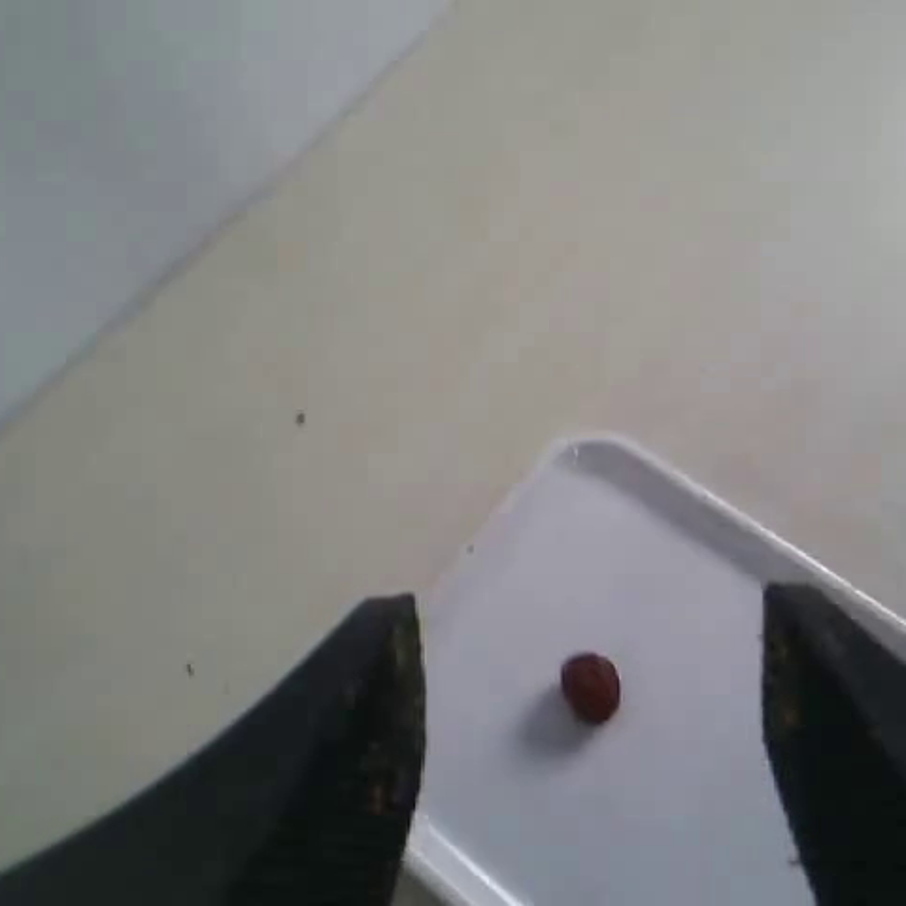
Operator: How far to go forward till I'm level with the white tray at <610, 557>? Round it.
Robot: The white tray at <610, 557> is 26 centimeters ahead.
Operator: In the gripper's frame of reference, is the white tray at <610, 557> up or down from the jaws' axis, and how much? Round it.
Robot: Go 13 centimeters down.
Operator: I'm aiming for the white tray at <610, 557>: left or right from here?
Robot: For the white tray at <610, 557>, it's right.
